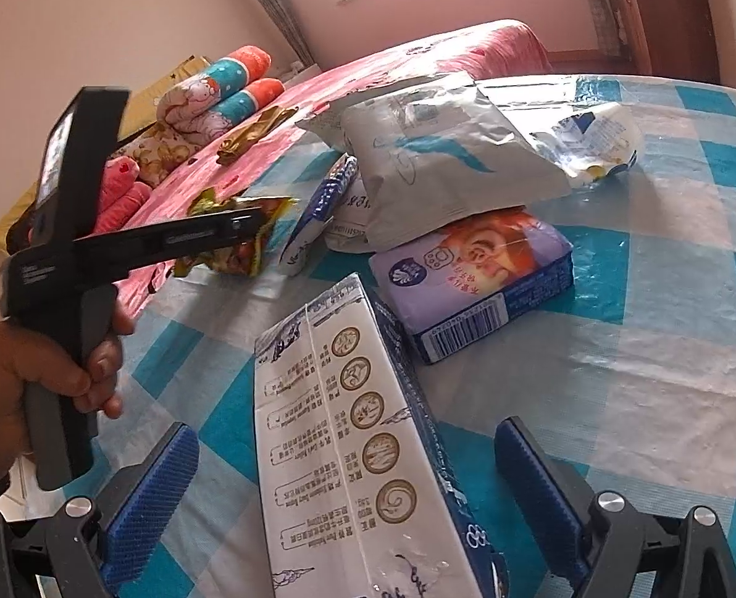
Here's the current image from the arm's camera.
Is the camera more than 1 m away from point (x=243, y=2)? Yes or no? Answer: yes
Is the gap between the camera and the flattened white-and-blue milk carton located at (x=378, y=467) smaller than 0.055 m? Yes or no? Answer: no
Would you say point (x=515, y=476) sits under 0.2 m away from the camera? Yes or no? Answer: yes
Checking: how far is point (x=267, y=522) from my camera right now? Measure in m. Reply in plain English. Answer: Point (x=267, y=522) appears at a camera distance of 0.097 m.
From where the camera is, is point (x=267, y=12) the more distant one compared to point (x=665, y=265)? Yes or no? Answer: yes
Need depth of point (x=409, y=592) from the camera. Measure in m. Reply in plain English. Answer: The distance between the lens and point (x=409, y=592) is 0.067 m.
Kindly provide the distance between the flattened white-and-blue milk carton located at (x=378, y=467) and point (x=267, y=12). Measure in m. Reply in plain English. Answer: The distance separating the flattened white-and-blue milk carton located at (x=378, y=467) and point (x=267, y=12) is roughly 3.408 m.
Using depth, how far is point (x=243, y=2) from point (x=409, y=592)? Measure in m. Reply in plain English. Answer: The straight-line distance between point (x=243, y=2) and point (x=409, y=592) is 3.625 m.
